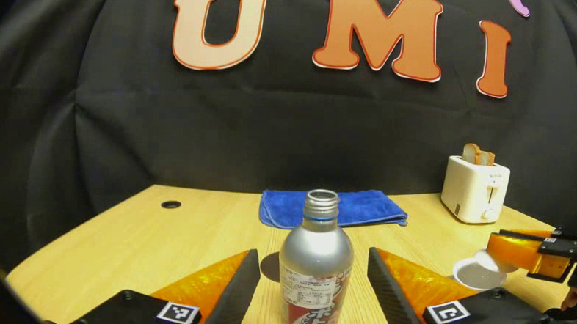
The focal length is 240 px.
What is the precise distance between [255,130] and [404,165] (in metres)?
0.404

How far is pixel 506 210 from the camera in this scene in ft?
1.439

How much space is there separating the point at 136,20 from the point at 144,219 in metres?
0.627

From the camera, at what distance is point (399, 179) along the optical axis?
23.34 inches

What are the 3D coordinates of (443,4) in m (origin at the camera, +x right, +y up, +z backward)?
(0.427, 0.509, -0.408)

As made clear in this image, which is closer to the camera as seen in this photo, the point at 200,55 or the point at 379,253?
the point at 379,253

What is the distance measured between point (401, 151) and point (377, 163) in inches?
2.90

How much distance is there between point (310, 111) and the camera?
0.524 m

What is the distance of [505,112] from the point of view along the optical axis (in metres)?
0.469

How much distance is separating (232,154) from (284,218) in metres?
0.228

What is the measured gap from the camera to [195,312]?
72 millimetres

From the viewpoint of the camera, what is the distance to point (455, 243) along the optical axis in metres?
0.335

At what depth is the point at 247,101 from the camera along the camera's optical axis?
520 mm

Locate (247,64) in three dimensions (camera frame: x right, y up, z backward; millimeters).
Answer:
(-100, 252, -494)

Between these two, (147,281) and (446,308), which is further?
(147,281)

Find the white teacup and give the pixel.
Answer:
[477, 273]

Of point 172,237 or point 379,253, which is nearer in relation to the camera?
point 379,253

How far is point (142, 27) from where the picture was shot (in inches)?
18.53

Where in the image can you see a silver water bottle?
(316,266)
